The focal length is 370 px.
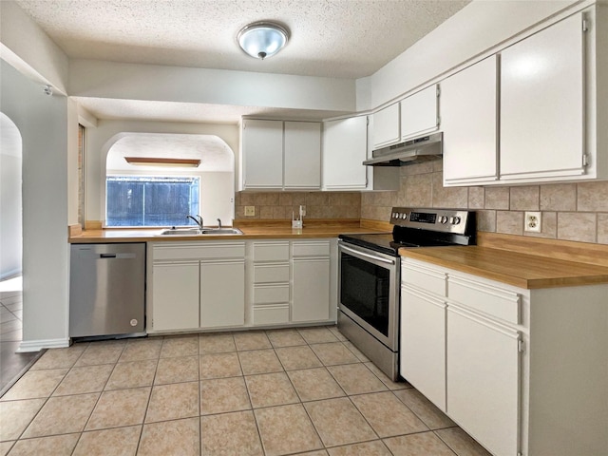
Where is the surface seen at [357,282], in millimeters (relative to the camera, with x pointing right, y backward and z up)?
(418, -2898, -426)

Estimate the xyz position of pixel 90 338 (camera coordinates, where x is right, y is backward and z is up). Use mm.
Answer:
(-1709, -2980, -887)

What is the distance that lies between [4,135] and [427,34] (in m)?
3.97

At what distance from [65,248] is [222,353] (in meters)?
1.45

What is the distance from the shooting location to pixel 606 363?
150cm

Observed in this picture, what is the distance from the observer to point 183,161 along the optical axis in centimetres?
786

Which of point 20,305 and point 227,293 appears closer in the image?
point 227,293

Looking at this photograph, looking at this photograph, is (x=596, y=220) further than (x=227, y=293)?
No

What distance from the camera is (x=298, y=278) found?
3.28 m

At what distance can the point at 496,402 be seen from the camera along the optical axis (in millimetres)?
1523

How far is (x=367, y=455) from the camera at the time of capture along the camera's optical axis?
5.45 ft

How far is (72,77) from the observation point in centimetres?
283

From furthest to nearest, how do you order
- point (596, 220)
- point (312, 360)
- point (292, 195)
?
point (292, 195), point (312, 360), point (596, 220)

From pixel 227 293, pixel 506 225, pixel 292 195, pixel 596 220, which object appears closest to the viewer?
pixel 596 220

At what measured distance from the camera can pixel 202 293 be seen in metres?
3.12

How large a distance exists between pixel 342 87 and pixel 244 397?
2.59 metres

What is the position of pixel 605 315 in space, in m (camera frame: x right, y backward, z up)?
(1.21, -1.49, -0.35)

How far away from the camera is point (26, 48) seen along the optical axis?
2.20m

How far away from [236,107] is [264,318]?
6.00 ft

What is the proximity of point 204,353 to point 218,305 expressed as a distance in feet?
1.54

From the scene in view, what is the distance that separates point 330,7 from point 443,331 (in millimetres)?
1879

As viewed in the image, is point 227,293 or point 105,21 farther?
point 227,293

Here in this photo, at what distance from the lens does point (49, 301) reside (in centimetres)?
284
